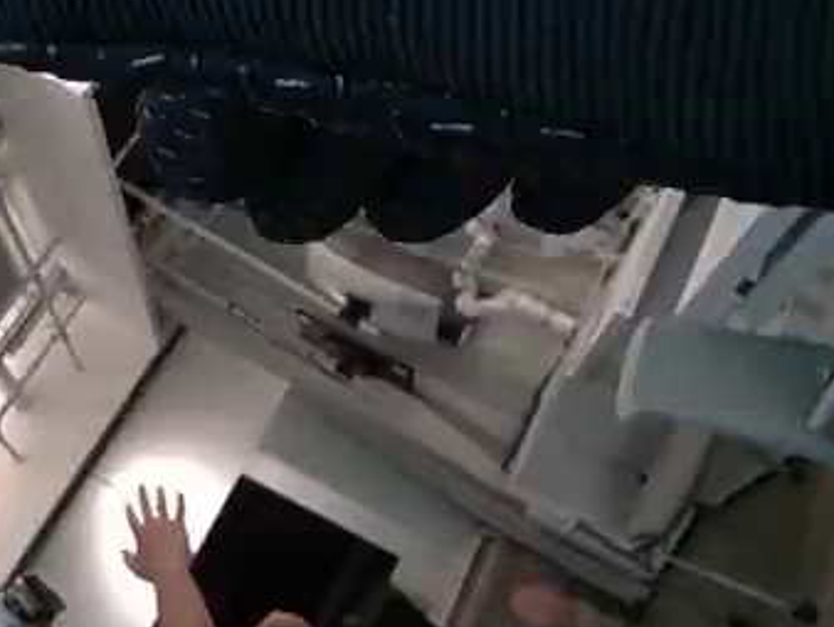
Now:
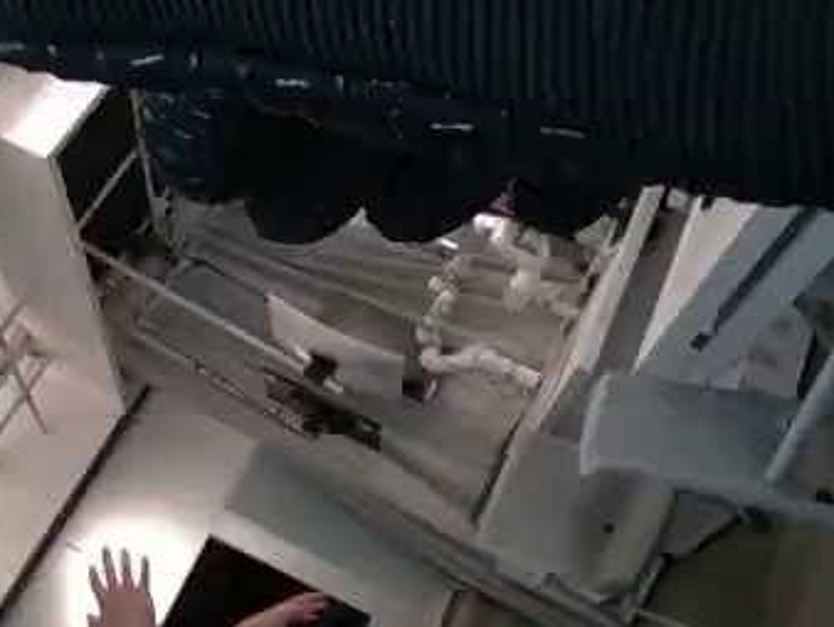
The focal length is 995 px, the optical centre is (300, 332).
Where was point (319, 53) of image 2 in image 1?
on the gripper
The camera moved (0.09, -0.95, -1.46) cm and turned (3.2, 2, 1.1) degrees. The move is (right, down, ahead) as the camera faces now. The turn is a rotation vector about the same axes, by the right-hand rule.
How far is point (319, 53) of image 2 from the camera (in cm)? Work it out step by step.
In image 1: it moves with the camera, so can't triangulate
Estimated depth ≈ 7.8 cm
